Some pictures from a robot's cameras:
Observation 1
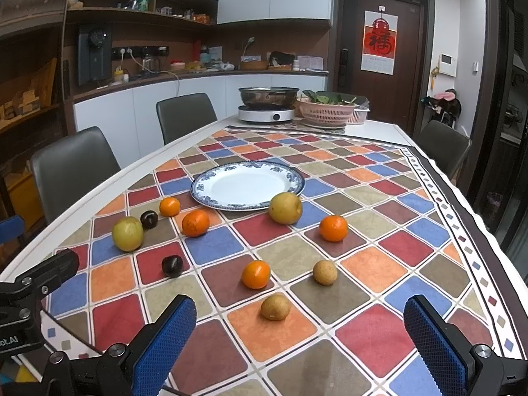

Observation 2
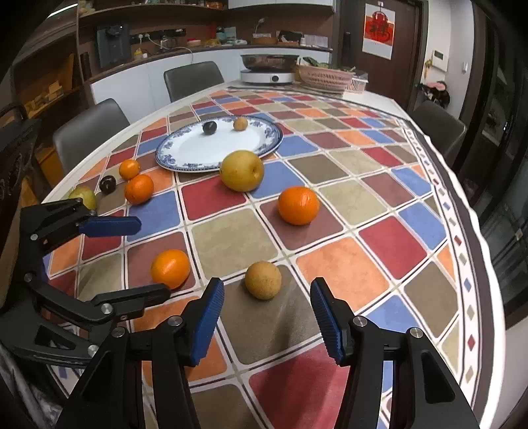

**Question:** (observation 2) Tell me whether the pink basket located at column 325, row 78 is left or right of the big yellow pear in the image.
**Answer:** right

